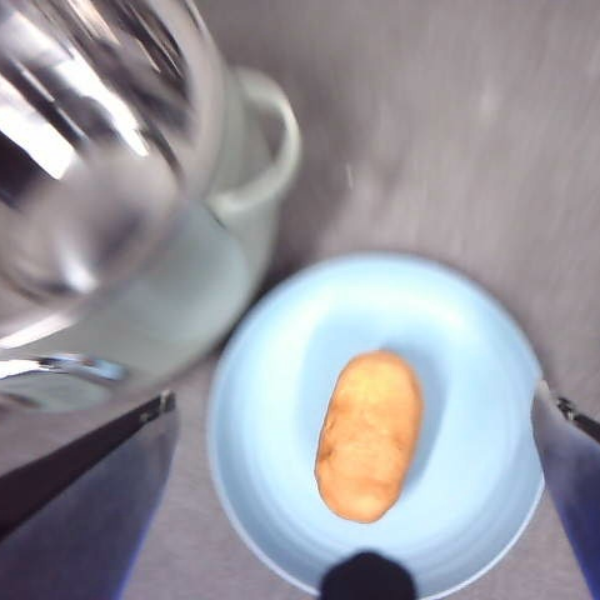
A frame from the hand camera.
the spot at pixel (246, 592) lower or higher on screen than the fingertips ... lower
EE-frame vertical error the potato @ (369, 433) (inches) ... 4.0 down
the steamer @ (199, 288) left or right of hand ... left
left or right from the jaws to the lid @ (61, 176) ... left
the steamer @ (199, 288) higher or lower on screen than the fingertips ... higher
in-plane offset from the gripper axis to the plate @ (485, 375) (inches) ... 3.2 right, 4.0 down
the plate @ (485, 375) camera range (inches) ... 14.0
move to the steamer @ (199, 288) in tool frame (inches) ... 3.3 left, 1.2 down, 6.6 forward
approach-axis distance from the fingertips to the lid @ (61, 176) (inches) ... 11.5
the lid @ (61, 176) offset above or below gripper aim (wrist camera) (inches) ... 0.3 up
